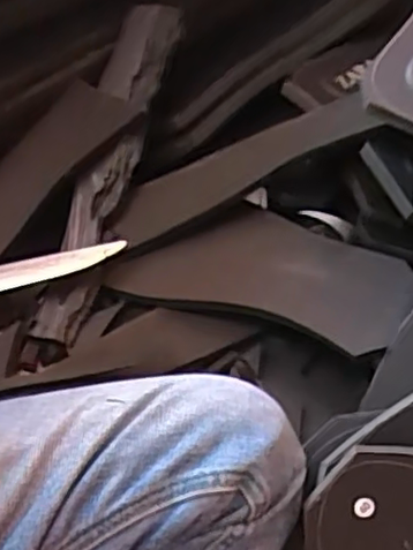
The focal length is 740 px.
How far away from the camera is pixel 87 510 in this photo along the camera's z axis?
347 millimetres

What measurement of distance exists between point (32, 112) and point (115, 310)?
0.509 feet

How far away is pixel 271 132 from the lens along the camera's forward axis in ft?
1.829

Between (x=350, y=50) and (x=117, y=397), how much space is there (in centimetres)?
34.0

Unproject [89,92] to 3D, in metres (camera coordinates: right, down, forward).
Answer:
(-0.088, -0.131, 0.585)

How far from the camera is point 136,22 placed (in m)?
0.599

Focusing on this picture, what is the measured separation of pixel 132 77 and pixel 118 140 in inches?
1.90

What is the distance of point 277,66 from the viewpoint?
2.014 ft

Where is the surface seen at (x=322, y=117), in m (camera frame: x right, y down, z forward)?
(0.079, -0.104, 0.539)

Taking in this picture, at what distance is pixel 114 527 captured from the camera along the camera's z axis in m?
0.346

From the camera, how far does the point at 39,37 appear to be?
58.3 centimetres

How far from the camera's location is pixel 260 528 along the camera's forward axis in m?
0.369

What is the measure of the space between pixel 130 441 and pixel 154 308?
19.3cm

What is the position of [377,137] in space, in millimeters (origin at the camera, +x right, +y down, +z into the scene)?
(113, -87, 517)

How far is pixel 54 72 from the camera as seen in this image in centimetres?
58.8

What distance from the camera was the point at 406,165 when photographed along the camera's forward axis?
1.626 feet

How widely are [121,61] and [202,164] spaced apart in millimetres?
100

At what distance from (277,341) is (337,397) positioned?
2.38 inches
